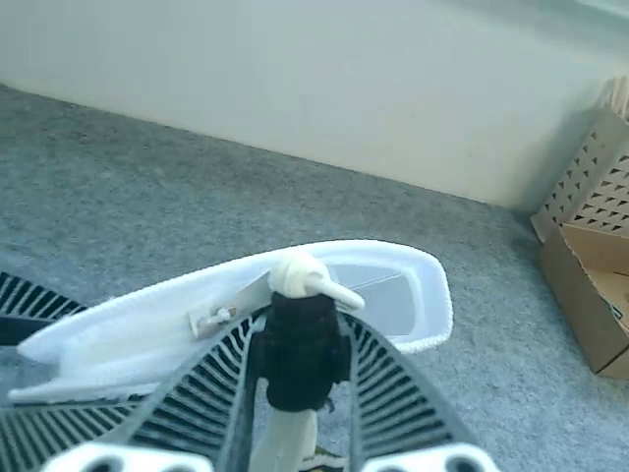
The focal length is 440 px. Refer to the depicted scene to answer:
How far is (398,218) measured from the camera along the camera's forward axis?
1.776 feet

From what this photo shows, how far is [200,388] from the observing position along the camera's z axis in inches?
3.65

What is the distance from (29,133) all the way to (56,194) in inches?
4.40

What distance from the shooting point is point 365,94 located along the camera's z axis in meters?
0.54

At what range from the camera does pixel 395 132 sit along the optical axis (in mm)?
569

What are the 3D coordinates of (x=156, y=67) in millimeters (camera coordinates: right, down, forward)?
(-200, -201, 529)

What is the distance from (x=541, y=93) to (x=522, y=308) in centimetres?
25.5

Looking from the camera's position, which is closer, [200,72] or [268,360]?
[268,360]

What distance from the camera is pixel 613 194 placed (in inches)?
20.27

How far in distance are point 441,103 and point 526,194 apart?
18.9cm

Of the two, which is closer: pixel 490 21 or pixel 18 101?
pixel 490 21

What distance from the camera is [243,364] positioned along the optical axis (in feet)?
0.34

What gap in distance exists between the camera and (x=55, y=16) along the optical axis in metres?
0.50

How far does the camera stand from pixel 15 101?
524mm

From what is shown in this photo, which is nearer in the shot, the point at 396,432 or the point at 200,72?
the point at 396,432

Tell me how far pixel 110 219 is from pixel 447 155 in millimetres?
411

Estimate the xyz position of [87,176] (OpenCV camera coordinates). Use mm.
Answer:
(-244, -62, 459)

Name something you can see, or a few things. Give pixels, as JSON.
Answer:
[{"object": "box", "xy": [590, 275]}]
